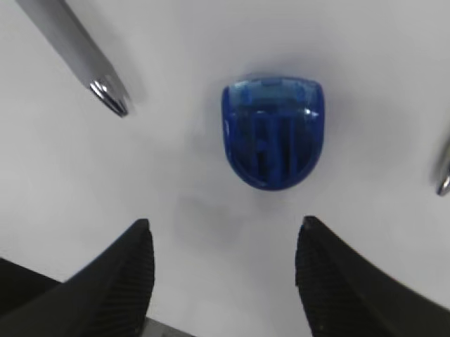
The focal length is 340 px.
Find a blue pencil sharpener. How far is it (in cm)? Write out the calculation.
Pixel: (273, 133)
Edges: (273, 76), (273, 190)
Apparent size = 190 - 76 = 114 px
True size ≈ 4.3 cm
Depth = focal length × true size / apparent size = 340 × 4.3 / 114 = 12.8 cm
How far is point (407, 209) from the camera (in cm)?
15.3
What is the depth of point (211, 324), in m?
0.190
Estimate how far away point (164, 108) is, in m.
0.141
